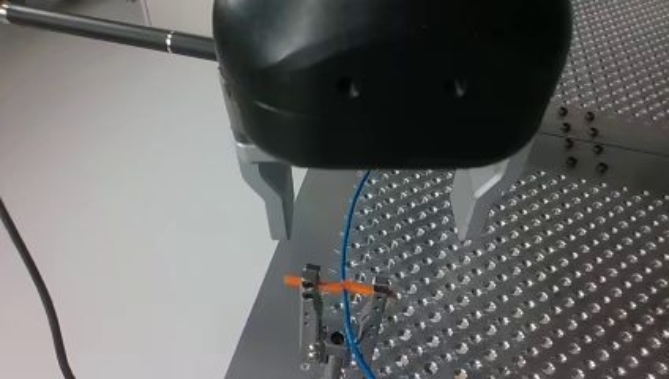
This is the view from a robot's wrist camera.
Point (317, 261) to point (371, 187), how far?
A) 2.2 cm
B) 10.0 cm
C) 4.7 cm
B)
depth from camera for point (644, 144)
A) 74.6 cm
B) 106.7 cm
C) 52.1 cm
C)
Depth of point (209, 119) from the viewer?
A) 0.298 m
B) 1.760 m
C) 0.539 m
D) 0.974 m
C)
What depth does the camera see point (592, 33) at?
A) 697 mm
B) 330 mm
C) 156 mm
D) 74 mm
A)
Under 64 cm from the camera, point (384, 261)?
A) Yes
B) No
A)
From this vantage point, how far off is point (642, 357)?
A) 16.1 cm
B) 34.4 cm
B)
